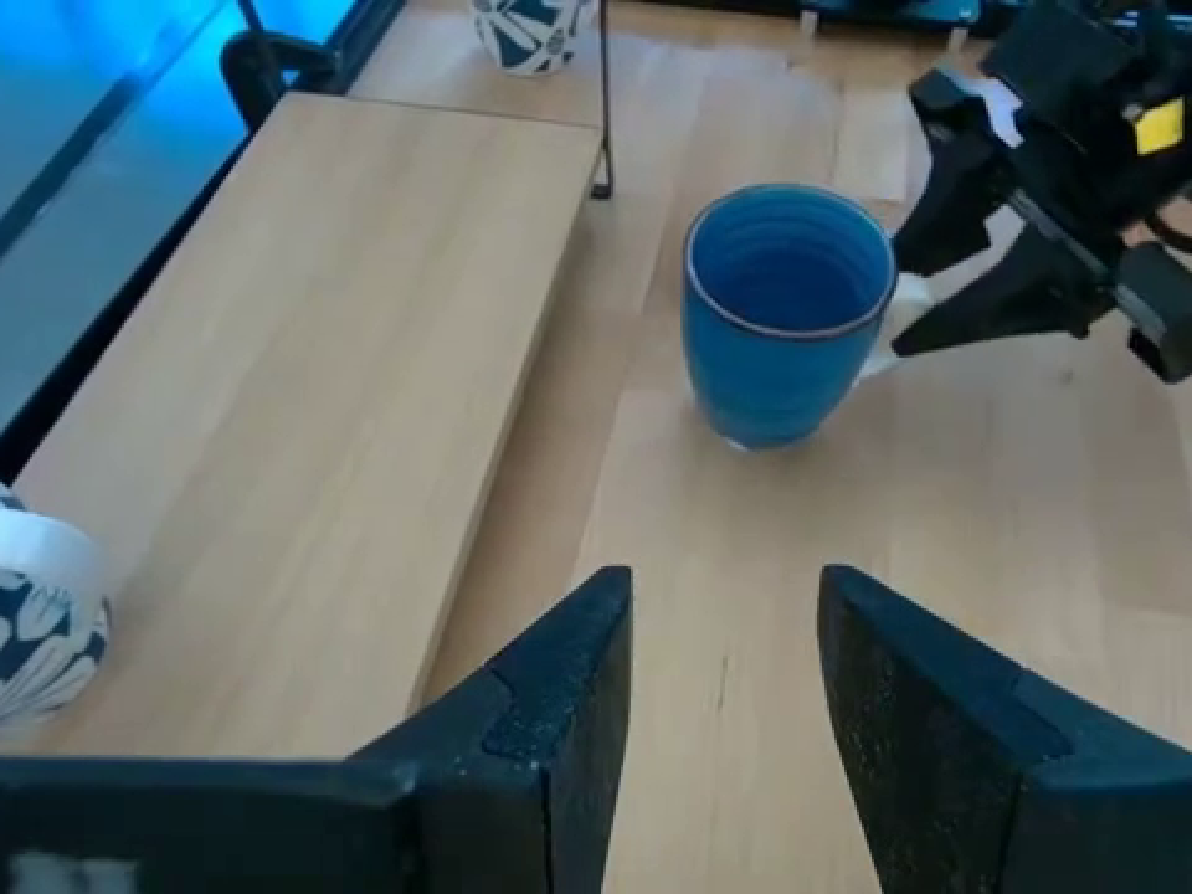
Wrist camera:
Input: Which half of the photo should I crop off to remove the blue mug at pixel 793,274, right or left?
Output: right
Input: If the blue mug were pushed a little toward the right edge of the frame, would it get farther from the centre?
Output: yes
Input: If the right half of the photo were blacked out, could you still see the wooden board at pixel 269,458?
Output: yes
